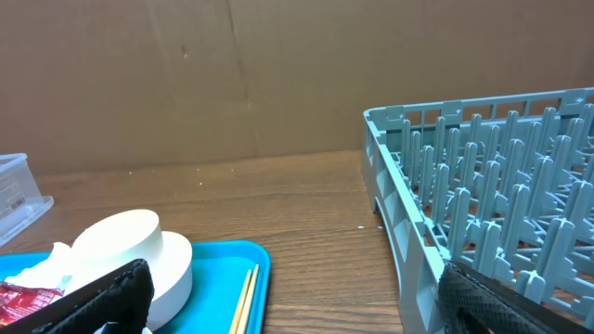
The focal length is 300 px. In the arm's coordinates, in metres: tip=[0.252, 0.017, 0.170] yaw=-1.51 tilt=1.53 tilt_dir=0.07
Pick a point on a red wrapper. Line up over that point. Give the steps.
Red wrapper: pixel (23, 301)
Going straight down, the gripper lands: below the image
Gap right in the image: about -0.308 m
Gap up in the image: about 0.146 m
Image right, in the arm's axes = (cos(yaw), sin(yaw)) = (cos(-1.51), sin(-1.51)) = (0.061, -0.998)
Image up, in the arm's axes = (-sin(yaw), cos(yaw)) = (0.998, 0.061)
Move = gap right * image right + gap up * image up = -0.308 * (0.061, -0.998) + 0.146 * (0.998, 0.061) = (0.127, 0.316) m
Target = tip + move = (0.252, 0.017) + (0.127, 0.316) = (0.379, 0.333) m
Length of the move = sqrt(0.127^2 + 0.316^2) = 0.341 m
Lined up already (within 0.02 m)? 0.341 >= 0.02, so no
